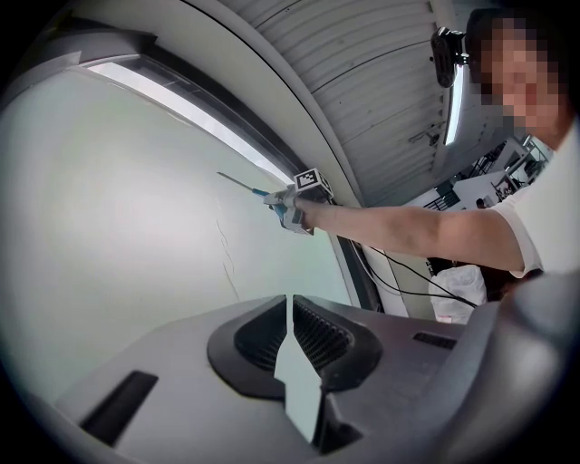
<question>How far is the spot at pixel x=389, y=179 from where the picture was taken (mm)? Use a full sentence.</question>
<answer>Seen from the camera, the spot at pixel x=389, y=179 lies at a depth of 2089 mm.</answer>
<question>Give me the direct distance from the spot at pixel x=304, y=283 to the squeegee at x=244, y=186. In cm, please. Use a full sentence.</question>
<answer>Measured point to point, the spot at pixel x=304, y=283 and the squeegee at x=244, y=186 are 40.0 cm apart.</answer>
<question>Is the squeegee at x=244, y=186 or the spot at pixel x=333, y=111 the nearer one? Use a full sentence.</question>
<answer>Comparing the squeegee at x=244, y=186 with the spot at pixel x=333, y=111, the nearer to the camera is the squeegee at x=244, y=186.</answer>
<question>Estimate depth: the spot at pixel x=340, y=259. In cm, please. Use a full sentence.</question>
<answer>Seen from the camera, the spot at pixel x=340, y=259 lies at a depth of 92.4 cm.</answer>
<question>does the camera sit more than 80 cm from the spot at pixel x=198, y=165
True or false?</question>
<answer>False</answer>
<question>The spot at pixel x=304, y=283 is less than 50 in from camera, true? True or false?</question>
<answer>True</answer>
